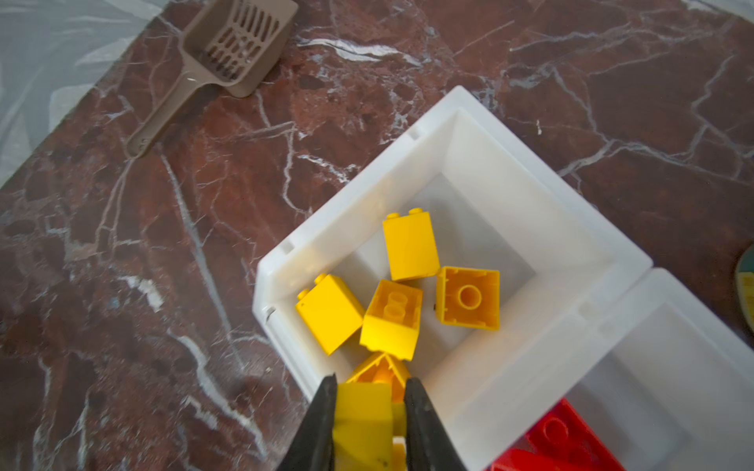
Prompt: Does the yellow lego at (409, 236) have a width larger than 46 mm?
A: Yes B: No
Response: B: No

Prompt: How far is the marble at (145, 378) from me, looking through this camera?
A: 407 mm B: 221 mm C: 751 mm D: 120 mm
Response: B: 221 mm

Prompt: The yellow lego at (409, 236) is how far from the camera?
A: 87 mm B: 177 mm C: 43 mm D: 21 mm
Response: B: 177 mm

